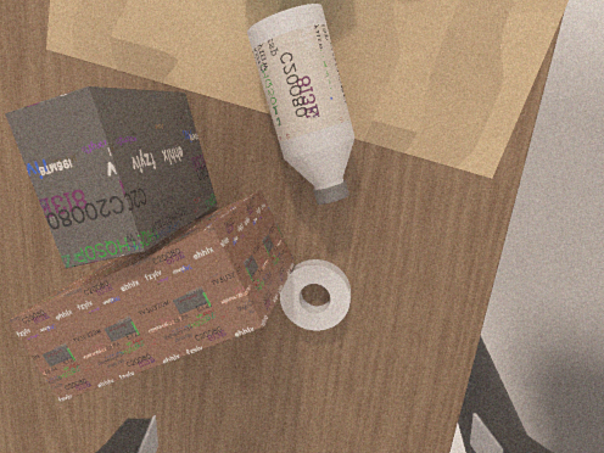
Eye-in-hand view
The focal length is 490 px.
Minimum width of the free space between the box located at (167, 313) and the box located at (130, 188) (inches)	0.2
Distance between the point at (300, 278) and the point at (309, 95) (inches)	6.9
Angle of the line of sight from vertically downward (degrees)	15
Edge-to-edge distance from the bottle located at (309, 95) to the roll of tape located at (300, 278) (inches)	2.5
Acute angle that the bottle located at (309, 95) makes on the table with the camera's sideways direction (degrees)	74
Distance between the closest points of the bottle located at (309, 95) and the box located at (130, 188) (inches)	3.2
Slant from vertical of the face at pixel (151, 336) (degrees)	90
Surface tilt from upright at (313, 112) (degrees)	78
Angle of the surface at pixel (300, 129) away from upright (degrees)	77
